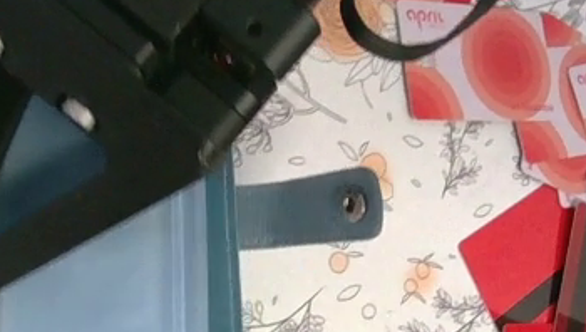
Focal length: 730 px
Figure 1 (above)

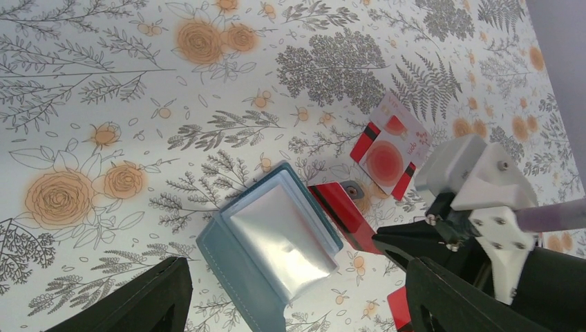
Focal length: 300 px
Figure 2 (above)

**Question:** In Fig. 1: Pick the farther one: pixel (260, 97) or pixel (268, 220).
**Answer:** pixel (268, 220)

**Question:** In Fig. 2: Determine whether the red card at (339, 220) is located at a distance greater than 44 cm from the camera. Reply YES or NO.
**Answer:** NO.

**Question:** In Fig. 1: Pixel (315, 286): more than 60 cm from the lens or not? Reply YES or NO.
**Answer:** NO.

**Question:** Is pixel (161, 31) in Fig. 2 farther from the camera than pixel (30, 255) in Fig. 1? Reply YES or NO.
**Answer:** YES.

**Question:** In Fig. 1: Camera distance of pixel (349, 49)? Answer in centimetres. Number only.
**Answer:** 30.1

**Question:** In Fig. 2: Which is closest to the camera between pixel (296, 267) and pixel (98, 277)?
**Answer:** pixel (98, 277)

